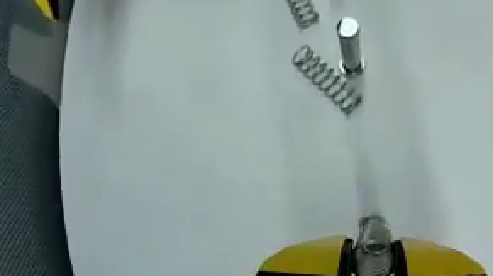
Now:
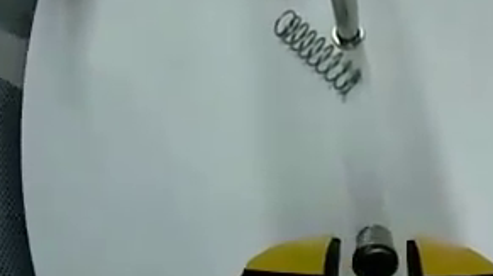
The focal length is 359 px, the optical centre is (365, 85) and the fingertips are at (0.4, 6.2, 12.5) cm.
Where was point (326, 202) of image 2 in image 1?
[335, 206]
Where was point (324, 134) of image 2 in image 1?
[331, 148]
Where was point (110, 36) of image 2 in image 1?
[145, 60]
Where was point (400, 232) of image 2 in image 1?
[396, 235]
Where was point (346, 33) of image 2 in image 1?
[350, 64]
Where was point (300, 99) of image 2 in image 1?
[311, 118]
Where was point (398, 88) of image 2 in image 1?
[395, 110]
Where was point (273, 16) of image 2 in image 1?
[290, 50]
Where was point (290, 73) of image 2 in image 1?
[303, 96]
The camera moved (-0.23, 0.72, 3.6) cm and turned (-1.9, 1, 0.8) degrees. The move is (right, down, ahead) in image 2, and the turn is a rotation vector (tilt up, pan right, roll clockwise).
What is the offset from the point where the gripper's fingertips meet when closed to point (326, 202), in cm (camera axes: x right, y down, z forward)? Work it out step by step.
Same point in image 1: (335, 206)
Lens distortion: small
Corrected for the turn = (335, 206) rotated by (1.9, -1, -0.8) degrees = (331, 194)
Disparity in y = 194 - 202 = -8 px, too small to triangulate
Estimated depth ≈ 16.7 cm
Right of the camera ≈ -1.9 cm
Down from the camera ≈ 5.7 cm
From the fingertips = (right, down, depth) - fingertips = (-1.9, 5.7, 16.7) - (0.4, 6.2, 12.5) = (-2.3, -0.5, 4.2) cm
Would closing now pinch that exact spot? no
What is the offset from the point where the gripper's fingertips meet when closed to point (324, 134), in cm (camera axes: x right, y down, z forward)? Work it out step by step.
Same point in image 1: (331, 148)
Lens distortion: small
Corrected for the turn = (331, 148) rotated by (1.9, -1, -0.8) degrees = (326, 136)
Disparity in x = 326 - 324 = 2 px, too small to triangulate
Estimated depth ≈ 17.7 cm
Right of the camera = (x - centre x) * depth / focal length = (324 - 365) * 17.7 / 359 = -2.0 cm
Down from the camera = (y - centre y) * depth / focal length = (134 - 85) * 17.7 / 359 = 2.4 cm
From the fingertips = (right, down, depth) - fingertips = (-2.0, 2.4, 17.7) - (0.4, 6.2, 12.5) = (-2.4, -3.8, 5.2) cm
Would closing now pinch that exact spot? no
